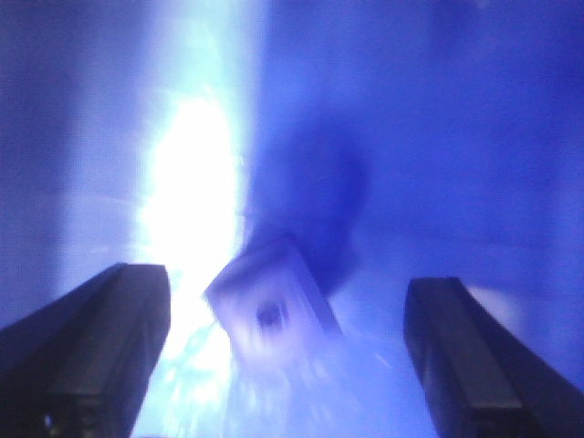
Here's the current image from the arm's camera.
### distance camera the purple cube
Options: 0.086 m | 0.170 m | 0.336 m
0.170 m

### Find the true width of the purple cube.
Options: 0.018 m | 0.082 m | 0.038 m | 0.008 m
0.038 m

